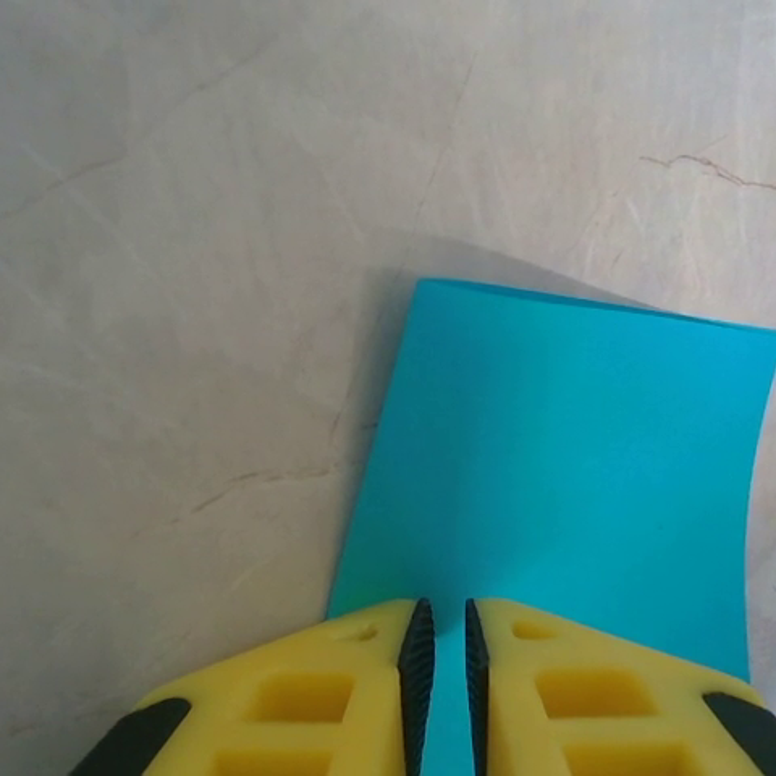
Q: Please check if the fingers are aligned to the teal paper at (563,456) within 43 millimetres. (Y/N)
A: Y.
